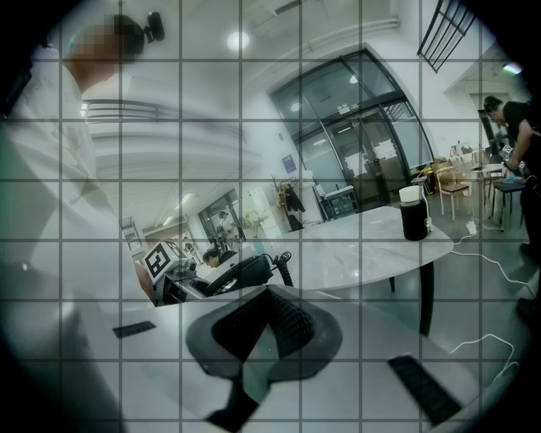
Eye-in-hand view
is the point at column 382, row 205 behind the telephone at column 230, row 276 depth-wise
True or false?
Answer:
True
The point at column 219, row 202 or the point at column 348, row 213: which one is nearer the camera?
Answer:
The point at column 348, row 213
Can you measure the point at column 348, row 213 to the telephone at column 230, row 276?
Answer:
3.40 m
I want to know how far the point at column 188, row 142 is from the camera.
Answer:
1.67 m
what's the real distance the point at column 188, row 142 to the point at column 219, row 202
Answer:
3.04 m
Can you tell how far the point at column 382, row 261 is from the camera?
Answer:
0.27 m
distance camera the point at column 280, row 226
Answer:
3.22 m
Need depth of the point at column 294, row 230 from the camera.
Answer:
3.23 m
